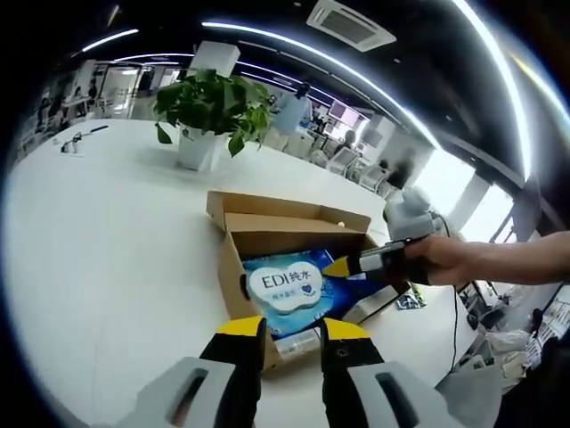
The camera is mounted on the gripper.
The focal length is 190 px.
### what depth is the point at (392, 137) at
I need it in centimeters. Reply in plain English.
From the viewpoint of this photo, the point at (392, 137) is 470.4 cm away.

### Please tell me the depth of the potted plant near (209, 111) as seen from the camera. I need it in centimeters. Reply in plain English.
The potted plant near (209, 111) lies at roughly 32.8 cm from the camera.

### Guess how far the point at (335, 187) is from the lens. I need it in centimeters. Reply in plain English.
From the lens, the point at (335, 187) is about 86.4 cm away.

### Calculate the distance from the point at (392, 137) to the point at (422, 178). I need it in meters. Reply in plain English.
The point at (392, 137) and the point at (422, 178) are 1.748 m apart.

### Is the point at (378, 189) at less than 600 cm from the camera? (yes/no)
yes

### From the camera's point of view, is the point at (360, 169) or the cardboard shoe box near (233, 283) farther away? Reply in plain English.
Of the pair the cardboard shoe box near (233, 283) and the point at (360, 169), the one farther out is the point at (360, 169).

